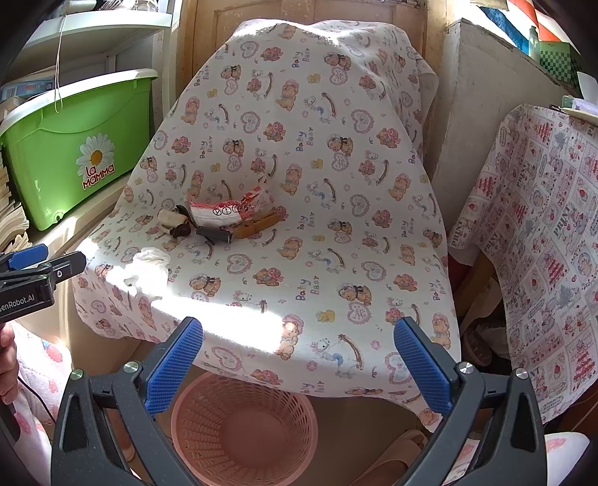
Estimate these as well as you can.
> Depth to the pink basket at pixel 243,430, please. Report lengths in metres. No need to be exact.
Roughly 0.41 m
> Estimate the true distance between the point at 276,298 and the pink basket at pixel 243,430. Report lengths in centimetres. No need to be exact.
Roughly 43 cm
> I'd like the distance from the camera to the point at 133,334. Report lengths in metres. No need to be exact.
Roughly 0.35 m
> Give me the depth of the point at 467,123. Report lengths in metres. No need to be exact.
Roughly 0.33 m
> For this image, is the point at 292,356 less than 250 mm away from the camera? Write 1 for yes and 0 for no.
1
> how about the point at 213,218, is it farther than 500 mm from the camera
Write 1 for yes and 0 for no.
0
